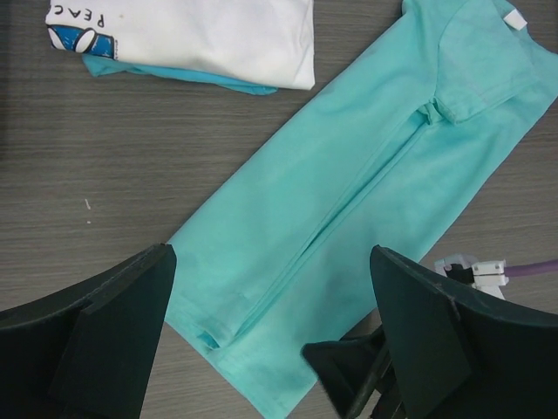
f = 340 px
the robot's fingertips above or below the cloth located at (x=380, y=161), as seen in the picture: Below.
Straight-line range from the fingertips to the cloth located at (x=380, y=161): 289mm.
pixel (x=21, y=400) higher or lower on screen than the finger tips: Lower.
